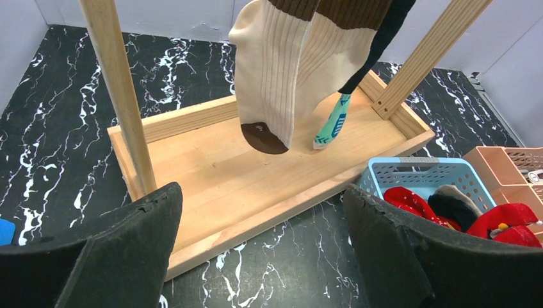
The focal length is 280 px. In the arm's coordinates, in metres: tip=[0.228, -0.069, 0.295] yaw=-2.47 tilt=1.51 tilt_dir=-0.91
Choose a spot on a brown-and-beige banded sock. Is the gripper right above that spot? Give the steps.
Brown-and-beige banded sock: pixel (266, 35)
Going straight down, the gripper lands at: (220, 290)
Error right in the picture ≈ 0.002 m
Error up in the picture ≈ 0.150 m
Picture right, in the arm's axes = (cos(yaw), sin(yaw)) = (cos(-2.47), sin(-2.47)) = (-0.783, -0.622)
Picture up, in the arm's axes = (-sin(yaw), cos(yaw)) = (0.622, -0.783)
Move = error right × picture right + error up × picture up = 0.002 × (-0.783, -0.622) + 0.150 × (0.622, -0.783) = (0.092, -0.119) m
New position = tip + move = (0.228, -0.069) + (0.092, -0.119) = (0.320, -0.188) m
Length of the move = √(0.092² + (-0.119)²) = 0.150 m
Lined up (within 0.02 m)? 0.150 ≥ 0.02, so no
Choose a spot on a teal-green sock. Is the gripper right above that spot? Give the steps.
Teal-green sock: pixel (330, 129)
Going straight down, the gripper lands at: (220, 290)
Error right in the picture ≈ 0.164 m
Error up in the picture ≈ 0.256 m
Picture right, in the arm's axes = (cos(yaw), sin(yaw)) = (cos(-2.47), sin(-2.47)) = (-0.783, -0.622)
Picture up, in the arm's axes = (-sin(yaw), cos(yaw)) = (0.622, -0.783)
Move = error right × picture right + error up × picture up = 0.164 × (-0.783, -0.622) + 0.256 × (0.622, -0.783) = (0.031, -0.302) m
New position = tip + move = (0.228, -0.069) + (0.031, -0.302) = (0.259, -0.371) m
Length of the move = √(0.031² + (-0.302)²) = 0.304 m
Lined up (within 0.02 m)? 0.304 ≥ 0.02, so no
